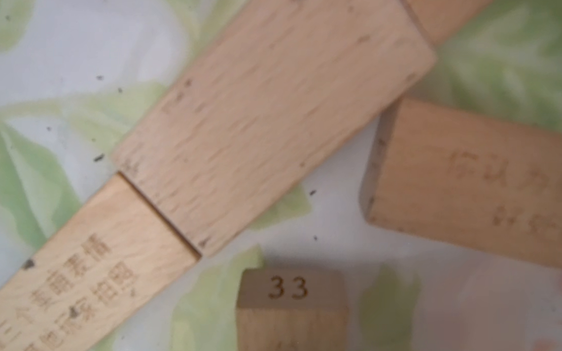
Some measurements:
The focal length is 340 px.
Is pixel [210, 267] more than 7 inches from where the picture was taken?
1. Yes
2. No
2
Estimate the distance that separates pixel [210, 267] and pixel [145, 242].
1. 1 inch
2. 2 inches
1
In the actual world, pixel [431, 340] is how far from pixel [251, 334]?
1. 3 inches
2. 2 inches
2
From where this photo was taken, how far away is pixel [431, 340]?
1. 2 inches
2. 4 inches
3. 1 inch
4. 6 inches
2
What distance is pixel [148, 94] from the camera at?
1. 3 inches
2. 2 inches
1
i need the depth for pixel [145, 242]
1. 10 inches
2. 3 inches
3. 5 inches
2
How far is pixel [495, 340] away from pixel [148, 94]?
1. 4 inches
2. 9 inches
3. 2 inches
1
